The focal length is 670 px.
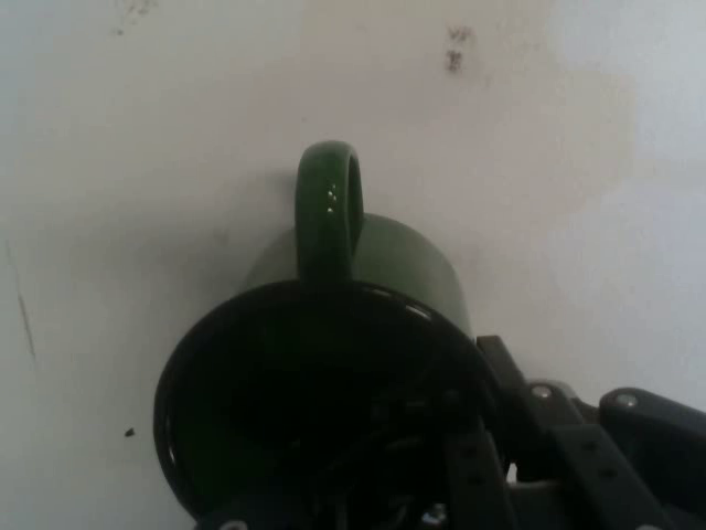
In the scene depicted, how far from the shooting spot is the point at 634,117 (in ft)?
0.743

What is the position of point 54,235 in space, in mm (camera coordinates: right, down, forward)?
(-115, -11, 259)

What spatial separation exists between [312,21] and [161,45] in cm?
5.6

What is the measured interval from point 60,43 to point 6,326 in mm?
111

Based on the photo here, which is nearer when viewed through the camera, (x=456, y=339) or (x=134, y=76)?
(x=456, y=339)

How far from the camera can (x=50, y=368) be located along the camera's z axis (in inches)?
10.52

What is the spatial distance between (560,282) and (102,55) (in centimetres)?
18.5

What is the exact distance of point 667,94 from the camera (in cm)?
22.4

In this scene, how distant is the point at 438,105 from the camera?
23.4cm

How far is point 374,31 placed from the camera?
9.19 inches

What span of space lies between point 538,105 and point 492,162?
0.080ft

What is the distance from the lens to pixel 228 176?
0.248m

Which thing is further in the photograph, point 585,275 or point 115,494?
point 115,494

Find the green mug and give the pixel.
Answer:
(330, 364)

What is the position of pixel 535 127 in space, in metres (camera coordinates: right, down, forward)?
(0.062, -0.047, 0.231)

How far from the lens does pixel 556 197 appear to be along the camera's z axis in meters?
0.234

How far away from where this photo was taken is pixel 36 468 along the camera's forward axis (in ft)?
0.899
